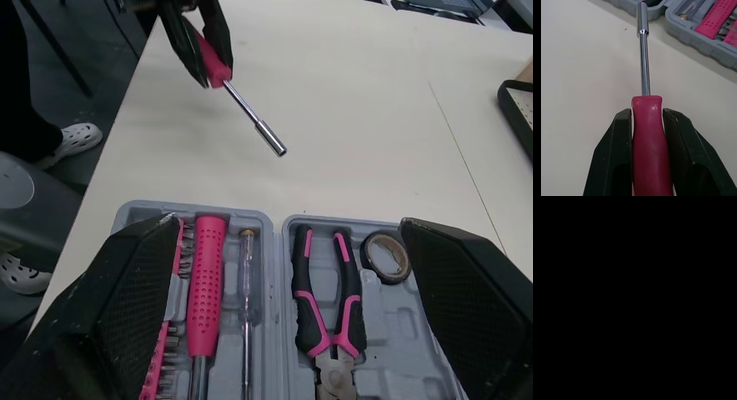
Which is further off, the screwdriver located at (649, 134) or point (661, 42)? point (661, 42)
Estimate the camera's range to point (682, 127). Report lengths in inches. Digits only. 2.9
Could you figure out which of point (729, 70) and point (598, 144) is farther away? point (729, 70)
